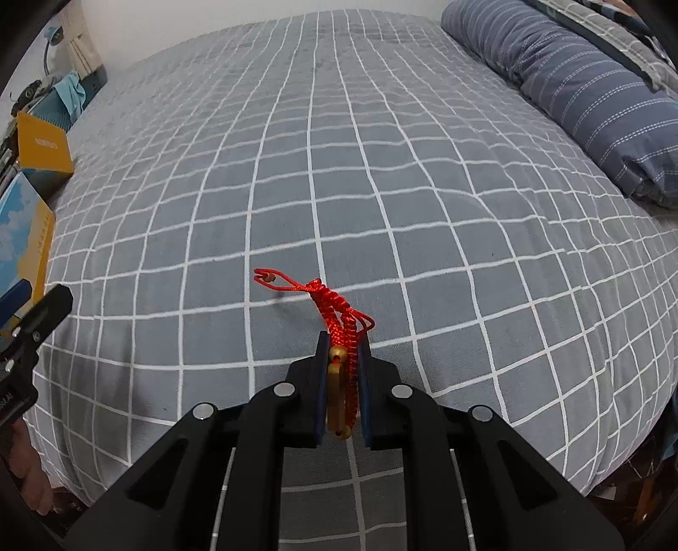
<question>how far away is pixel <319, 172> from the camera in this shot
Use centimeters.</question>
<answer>20.7</answer>
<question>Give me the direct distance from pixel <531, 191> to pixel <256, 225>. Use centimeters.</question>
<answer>25.6</answer>
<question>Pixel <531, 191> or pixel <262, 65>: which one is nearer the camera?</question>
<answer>pixel <531, 191></answer>
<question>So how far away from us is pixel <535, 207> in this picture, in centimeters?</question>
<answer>19.6</answer>
